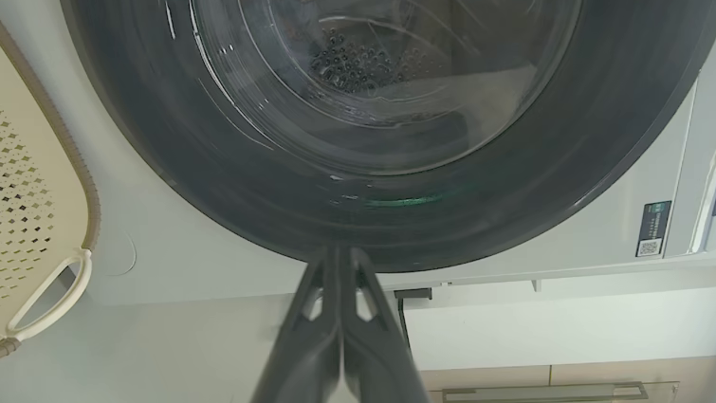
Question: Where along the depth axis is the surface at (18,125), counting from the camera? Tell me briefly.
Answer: Estimated at 0.367 meters.

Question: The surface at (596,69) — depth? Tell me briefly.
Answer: Depth: 0.343 meters.

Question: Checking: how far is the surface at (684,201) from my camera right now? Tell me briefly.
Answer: Roughly 0.444 meters.

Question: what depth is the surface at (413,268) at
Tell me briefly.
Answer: 0.394 meters, roughly.

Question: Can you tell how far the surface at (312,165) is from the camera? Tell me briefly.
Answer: 0.403 meters from the camera.

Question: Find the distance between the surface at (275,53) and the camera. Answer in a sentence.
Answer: It's about 0.375 meters away.

